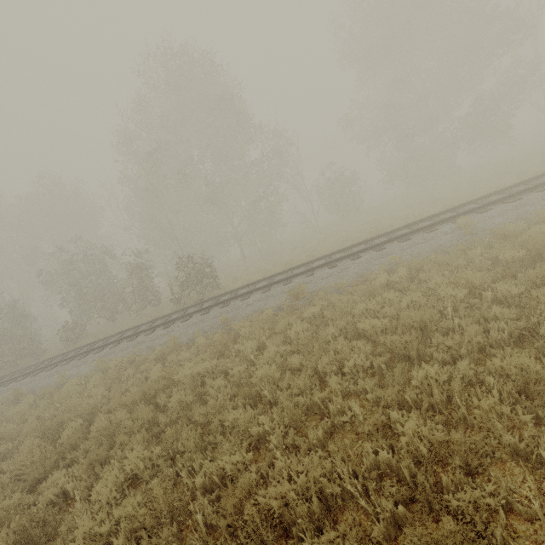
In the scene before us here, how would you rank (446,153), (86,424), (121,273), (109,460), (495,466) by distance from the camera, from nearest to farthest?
(495,466) < (109,460) < (86,424) < (446,153) < (121,273)

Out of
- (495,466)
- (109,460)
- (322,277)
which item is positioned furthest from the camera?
(322,277)

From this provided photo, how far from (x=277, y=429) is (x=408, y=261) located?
7284 millimetres

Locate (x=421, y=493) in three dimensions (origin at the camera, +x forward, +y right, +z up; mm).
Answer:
(3111, 1697, -2523)

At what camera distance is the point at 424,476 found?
9.48 feet

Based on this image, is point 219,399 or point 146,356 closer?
point 219,399

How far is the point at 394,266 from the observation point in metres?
8.67

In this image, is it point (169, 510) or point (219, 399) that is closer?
point (169, 510)

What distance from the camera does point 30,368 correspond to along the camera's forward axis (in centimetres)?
1638

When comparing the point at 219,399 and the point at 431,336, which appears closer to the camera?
the point at 431,336

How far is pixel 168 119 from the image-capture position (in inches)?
873

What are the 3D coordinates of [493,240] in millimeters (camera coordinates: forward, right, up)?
(8320, 6747, 975)

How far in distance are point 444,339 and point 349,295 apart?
3.46m

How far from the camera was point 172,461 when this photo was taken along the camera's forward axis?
5.02 metres

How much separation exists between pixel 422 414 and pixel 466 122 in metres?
25.9

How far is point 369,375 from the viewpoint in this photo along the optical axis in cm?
529

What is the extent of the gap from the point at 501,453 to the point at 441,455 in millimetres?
675

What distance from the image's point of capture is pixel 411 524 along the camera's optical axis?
2.86 meters

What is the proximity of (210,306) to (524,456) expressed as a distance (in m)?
11.1

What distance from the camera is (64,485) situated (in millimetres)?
5254

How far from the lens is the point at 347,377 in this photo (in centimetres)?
509
